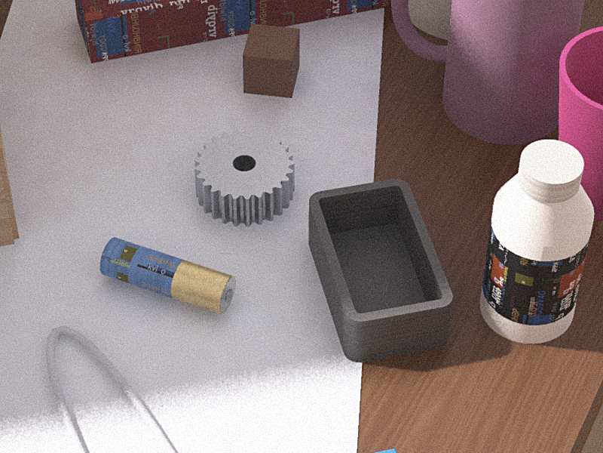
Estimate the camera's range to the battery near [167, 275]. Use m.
Approx. 0.798 metres.

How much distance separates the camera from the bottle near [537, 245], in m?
Approx. 0.739 metres.

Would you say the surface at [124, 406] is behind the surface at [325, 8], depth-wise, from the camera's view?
No.

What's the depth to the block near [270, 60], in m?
Approx. 0.900 metres.

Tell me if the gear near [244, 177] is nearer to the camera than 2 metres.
Yes.

